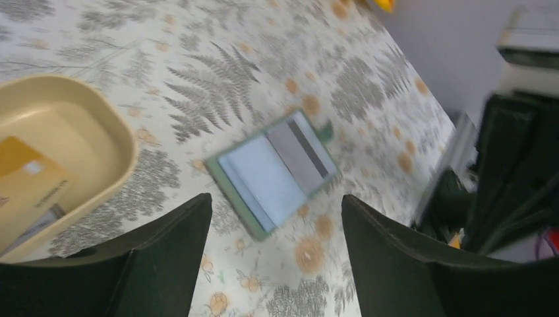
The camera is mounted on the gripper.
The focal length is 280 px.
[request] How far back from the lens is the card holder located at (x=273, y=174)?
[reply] roughly 326mm
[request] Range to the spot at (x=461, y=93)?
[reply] roughly 655mm
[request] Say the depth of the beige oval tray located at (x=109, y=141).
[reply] roughly 249mm
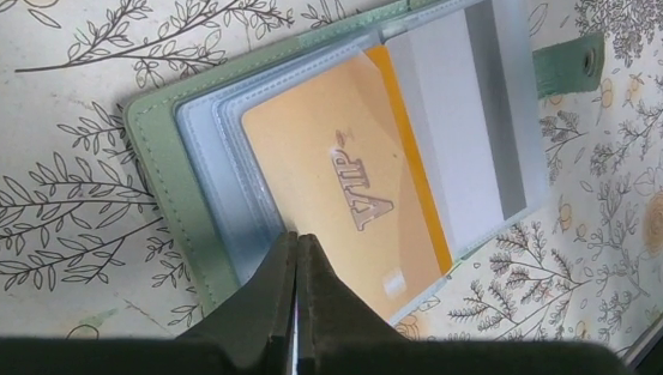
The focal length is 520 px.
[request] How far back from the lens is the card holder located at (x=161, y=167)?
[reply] roughly 132mm
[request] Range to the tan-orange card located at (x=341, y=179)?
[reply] roughly 158mm
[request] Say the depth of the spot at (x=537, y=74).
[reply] roughly 215mm
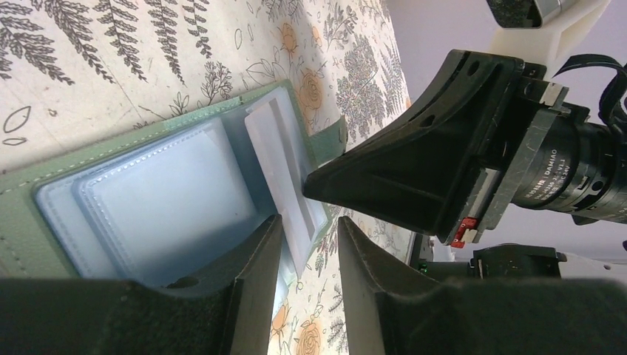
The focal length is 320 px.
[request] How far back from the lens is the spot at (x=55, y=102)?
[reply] roughly 92mm
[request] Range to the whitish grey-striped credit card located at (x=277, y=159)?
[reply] roughly 165mm
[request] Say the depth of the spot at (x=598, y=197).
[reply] roughly 174mm
